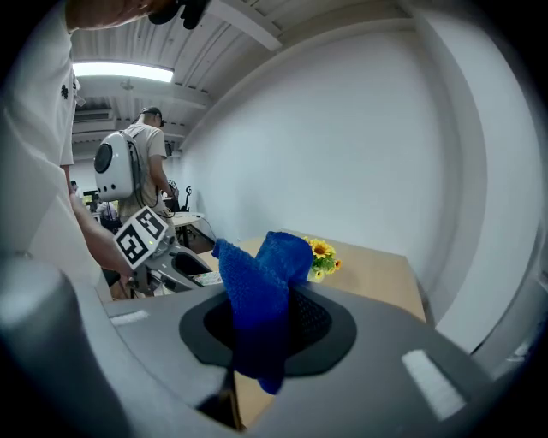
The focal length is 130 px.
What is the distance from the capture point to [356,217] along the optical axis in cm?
77.7

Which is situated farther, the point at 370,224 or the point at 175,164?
the point at 175,164

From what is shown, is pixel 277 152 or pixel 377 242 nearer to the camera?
pixel 377 242

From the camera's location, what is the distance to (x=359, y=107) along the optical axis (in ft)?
2.02

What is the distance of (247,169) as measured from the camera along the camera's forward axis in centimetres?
139.2

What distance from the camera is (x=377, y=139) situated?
23.81 inches

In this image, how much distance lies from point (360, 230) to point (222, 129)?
208.8 centimetres

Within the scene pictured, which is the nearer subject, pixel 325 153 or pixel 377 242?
pixel 377 242

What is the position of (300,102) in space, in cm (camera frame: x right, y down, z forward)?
(21.5, -94.4, 85.4)

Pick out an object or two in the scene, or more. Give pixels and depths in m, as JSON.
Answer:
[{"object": "cloth", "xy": [262, 294], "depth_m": 0.073}]

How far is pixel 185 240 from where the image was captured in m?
2.09

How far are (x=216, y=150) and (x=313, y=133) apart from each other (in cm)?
155.9

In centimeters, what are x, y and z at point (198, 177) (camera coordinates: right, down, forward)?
(-154.4, -77.9, 232.6)

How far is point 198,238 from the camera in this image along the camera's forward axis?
8.714 ft

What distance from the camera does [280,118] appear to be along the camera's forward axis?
39.68 inches

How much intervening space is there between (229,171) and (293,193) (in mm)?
1025

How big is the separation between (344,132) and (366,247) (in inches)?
31.31

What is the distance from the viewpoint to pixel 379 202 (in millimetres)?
669
